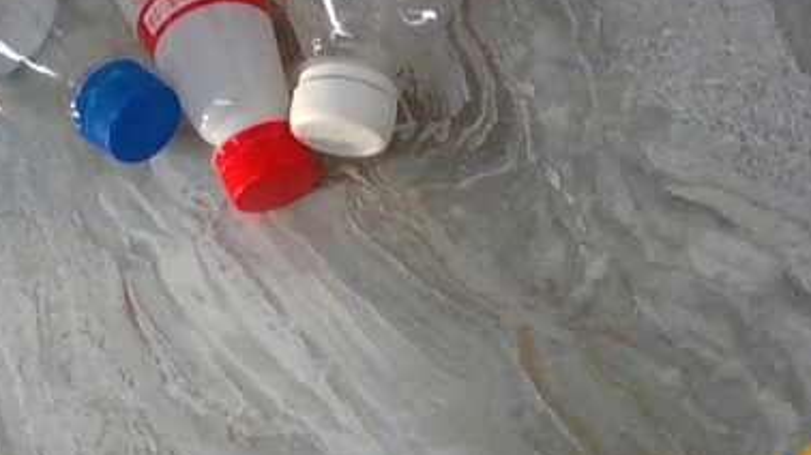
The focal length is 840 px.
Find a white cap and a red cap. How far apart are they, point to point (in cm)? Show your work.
White cap: pixel (346, 99), depth ≈ 24.6 cm
Red cap: pixel (264, 166), depth ≈ 25.8 cm
Offset in the image plane ≈ 3.2 cm
Depth offset = 25.8 − 24.6 = 1.2 cm
Distance = √(offset in the image plane² + depth offset²) = √(3.2² + 1.2²) = 3.4 cm
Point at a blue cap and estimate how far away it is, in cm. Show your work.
Position in the image: (127, 112)
Opposite edges: (83, 82), (171, 140)
Apparent size = √((171 − 83)² + (140 − 82)²) = 105 px
True size ≈ 3.4 cm
Depth = focal length × true size / apparent size = 840 × 3.4 / 105 = 27.2 cm
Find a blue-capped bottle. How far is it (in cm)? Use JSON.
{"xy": [3, 16], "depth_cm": 28.2}
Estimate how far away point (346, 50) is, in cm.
25.9
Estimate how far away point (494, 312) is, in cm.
24.8
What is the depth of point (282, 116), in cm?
26.4
